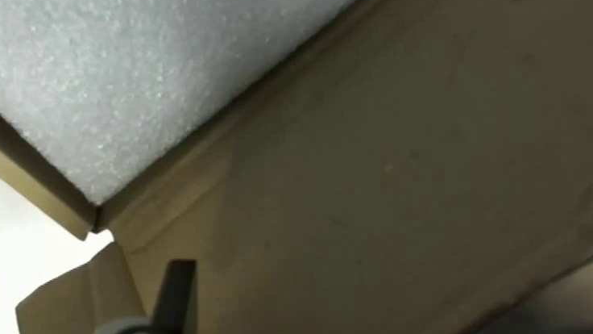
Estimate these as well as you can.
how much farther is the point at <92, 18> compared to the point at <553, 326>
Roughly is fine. 0.06 m
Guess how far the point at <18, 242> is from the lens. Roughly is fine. 0.25 m
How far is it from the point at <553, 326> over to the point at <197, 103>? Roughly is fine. 0.13 m
